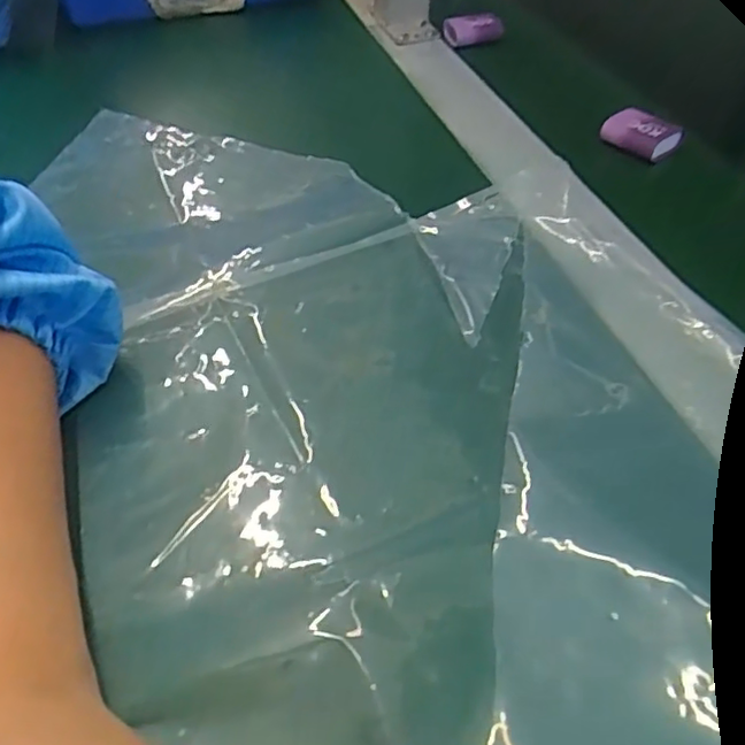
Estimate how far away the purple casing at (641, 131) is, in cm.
46.1
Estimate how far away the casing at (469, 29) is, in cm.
58.5
